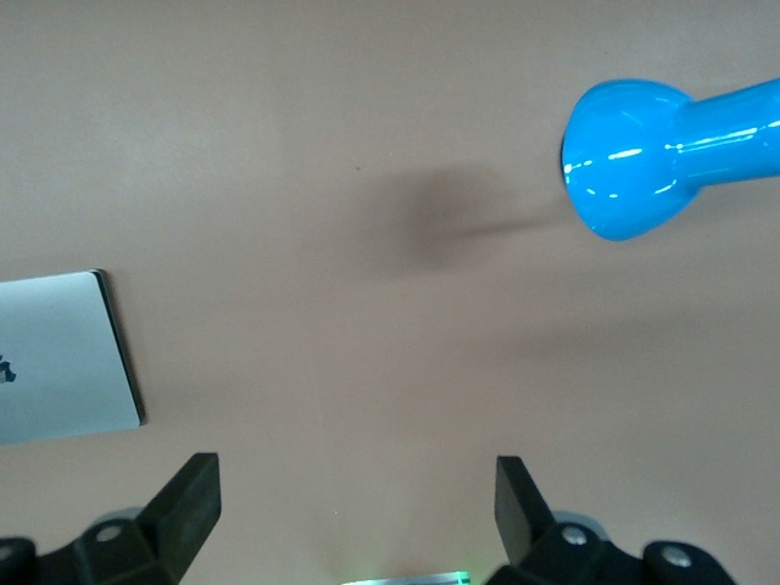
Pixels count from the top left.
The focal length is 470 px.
(1) hmm, the glossy blue lamp... left of my hand or right?
Solution: Right.
(2) The glossy blue lamp: still ahead of the fingertips after they advance 300 mm in the direction they face?
Solution: No.
